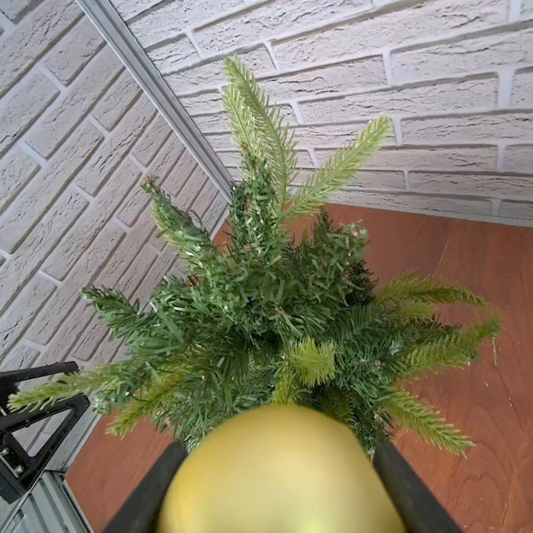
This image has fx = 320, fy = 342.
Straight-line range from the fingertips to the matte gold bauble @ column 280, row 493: 1.3in.
